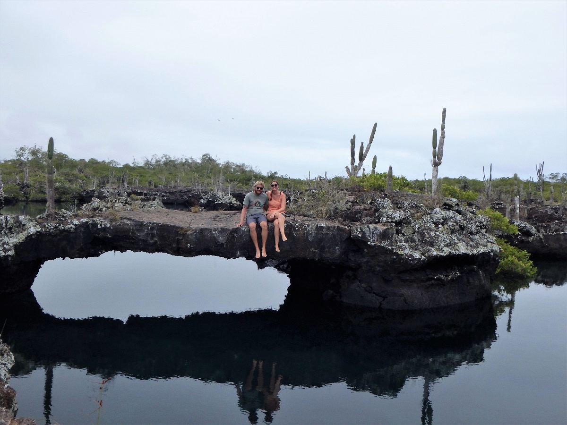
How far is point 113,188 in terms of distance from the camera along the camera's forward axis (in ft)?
160

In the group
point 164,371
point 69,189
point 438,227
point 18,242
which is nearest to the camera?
point 164,371

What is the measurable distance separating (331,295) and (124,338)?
6145 mm

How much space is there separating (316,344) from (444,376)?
288 cm

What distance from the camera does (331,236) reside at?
11211 millimetres

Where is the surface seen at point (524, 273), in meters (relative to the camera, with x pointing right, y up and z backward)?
(9.15, -2.31, -16.17)

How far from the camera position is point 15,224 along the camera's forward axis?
10.5m

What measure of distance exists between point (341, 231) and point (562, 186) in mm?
41705

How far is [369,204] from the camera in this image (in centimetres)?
1305

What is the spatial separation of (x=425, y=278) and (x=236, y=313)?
18.0ft

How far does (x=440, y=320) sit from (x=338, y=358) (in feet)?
12.8

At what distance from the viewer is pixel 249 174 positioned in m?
76.2

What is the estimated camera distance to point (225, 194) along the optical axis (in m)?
46.3

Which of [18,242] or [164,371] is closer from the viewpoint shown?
[164,371]

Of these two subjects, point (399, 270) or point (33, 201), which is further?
point (33, 201)

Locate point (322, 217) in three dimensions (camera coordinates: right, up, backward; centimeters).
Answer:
(113, -16, -1236)

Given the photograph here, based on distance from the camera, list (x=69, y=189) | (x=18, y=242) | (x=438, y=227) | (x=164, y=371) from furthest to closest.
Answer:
(x=69, y=189), (x=438, y=227), (x=18, y=242), (x=164, y=371)

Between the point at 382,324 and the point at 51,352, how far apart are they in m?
7.95

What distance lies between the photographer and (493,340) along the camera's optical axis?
410 inches

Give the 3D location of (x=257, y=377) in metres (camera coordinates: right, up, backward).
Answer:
(-0.50, -3.19, -8.21)

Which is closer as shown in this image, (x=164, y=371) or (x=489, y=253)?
(x=164, y=371)

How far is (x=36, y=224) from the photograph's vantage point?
34.8 ft

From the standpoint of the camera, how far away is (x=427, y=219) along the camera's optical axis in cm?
1238
